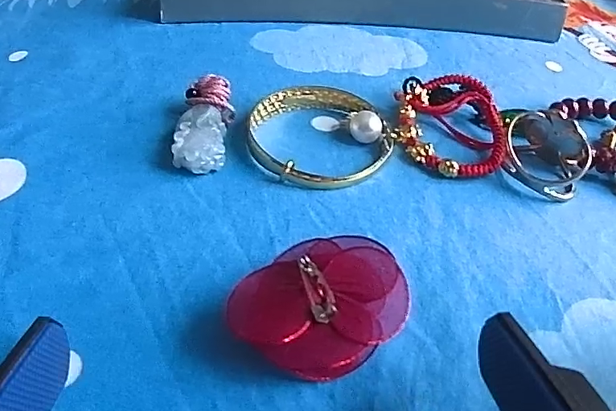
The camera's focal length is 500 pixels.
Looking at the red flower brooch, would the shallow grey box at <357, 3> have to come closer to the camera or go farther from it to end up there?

Closer

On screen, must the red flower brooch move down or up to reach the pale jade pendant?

Up

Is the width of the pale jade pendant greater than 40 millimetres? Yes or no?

No

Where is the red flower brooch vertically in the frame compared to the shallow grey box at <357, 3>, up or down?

Down

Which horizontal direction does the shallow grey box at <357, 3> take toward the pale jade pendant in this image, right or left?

Left

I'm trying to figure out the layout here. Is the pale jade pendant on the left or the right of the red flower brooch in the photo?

Left

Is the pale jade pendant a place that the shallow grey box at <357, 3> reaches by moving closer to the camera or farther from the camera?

Closer

